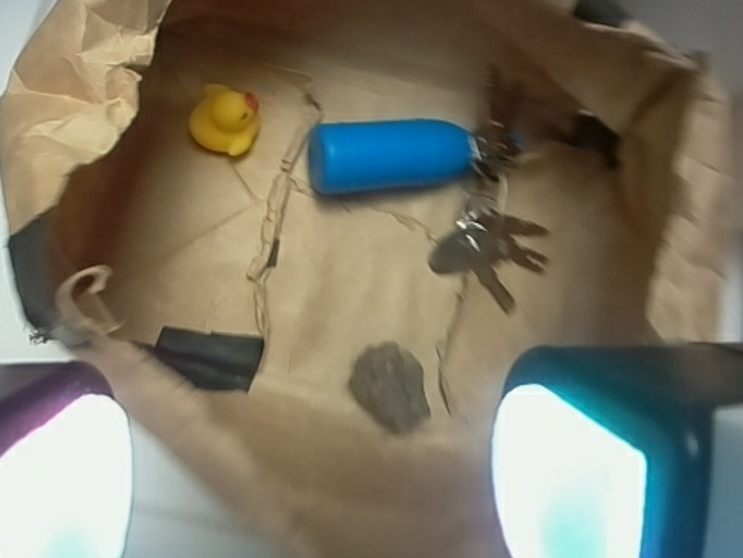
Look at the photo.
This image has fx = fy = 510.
Move the keys, not the camera: which way, horizontally, gets it centred in the image? left
Quick check: is the grey-brown stone narrow enough for fingers that open to 3 centimeters? no
To head to the keys, should the bottle move down or up in the image? down
To land on the grey-brown stone, should the keys move up or down on screen? down
